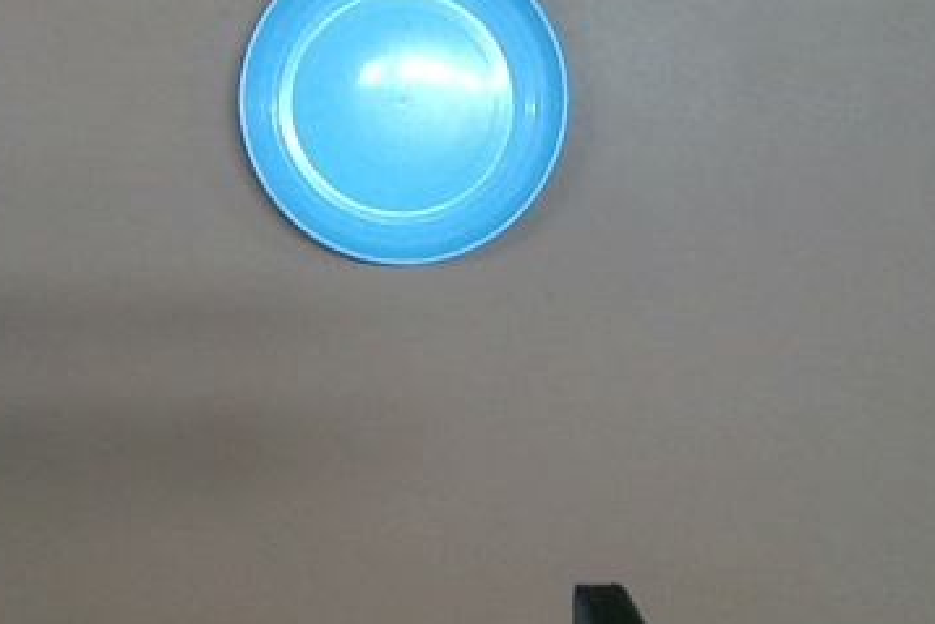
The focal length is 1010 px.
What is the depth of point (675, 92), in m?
0.627
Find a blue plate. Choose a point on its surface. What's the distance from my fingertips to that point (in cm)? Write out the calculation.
Where the fingertips would meet: pixel (279, 601), depth ~ 16.4 cm
Blue plate: pixel (406, 97), depth ~ 62.7 cm
Ahead = object depth - fingertip depth = 62.7 - 16.4 = 46.3 cm
Right of the fingertips ~ 4.8 cm
Down from the fingertips ~ -14.4 cm
Total distance = sqrt(ahead**2 + right**2 + down**2) = sqrt(46.3**2 + 4.8**2 + (-14.4)**2) = 48.7 cm
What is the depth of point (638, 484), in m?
0.649
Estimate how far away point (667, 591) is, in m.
0.654
